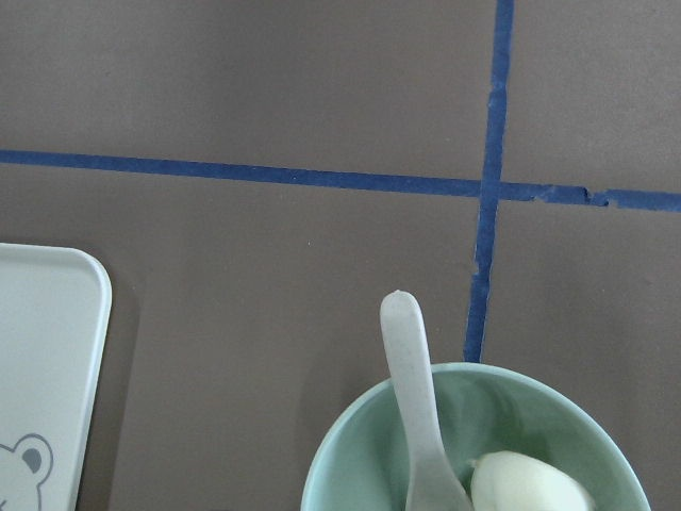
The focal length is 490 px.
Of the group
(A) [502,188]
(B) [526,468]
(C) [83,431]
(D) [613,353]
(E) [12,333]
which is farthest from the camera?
(E) [12,333]

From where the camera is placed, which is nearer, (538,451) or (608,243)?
(538,451)

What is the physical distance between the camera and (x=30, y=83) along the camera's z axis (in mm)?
363

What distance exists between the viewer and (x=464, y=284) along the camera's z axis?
0.265 meters

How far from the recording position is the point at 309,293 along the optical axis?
0.932ft

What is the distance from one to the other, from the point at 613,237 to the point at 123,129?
30.9 centimetres

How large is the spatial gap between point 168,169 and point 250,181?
5.9 centimetres

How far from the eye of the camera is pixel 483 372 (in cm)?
20.3

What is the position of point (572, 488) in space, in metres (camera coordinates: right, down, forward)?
(0.096, 0.098, 0.205)

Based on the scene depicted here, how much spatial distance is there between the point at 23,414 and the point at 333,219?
0.232 m

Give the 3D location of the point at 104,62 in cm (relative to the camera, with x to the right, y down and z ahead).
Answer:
(-16.9, -13.7, 35.0)

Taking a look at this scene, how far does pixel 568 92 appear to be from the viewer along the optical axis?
27.0 centimetres

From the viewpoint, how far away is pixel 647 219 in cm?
24.9

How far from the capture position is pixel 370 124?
294mm

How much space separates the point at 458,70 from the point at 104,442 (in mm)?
306

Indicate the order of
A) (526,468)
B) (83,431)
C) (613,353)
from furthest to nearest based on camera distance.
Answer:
(83,431) → (613,353) → (526,468)

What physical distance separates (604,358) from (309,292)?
157 mm

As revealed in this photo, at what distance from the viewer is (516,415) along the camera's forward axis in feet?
0.735

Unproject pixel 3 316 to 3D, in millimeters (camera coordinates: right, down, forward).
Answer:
(-227, 42, 329)

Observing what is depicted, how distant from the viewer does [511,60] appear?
0.281 m

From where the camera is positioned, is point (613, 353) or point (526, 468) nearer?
point (526, 468)

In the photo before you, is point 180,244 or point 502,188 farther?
point 180,244

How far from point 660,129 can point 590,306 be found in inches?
3.94
